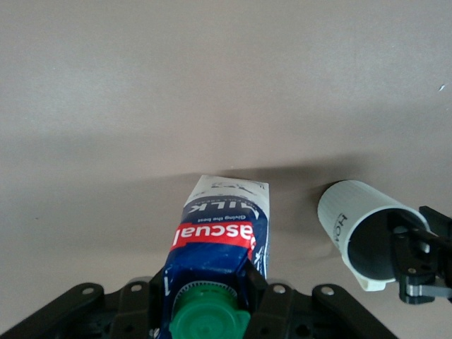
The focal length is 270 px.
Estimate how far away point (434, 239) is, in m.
0.214
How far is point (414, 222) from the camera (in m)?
0.247
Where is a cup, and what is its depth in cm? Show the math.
Position in the image: (354, 210)
Edge pixels: (343, 260), (387, 196)
Apparent size = √((387 − 343)² + (260 − 196)²) = 78 px
True size ≈ 7.9 cm
Depth = focal length × true size ÷ apparent size = 270 × 7.9 ÷ 78 = 27.3 cm
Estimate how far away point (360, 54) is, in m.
0.304
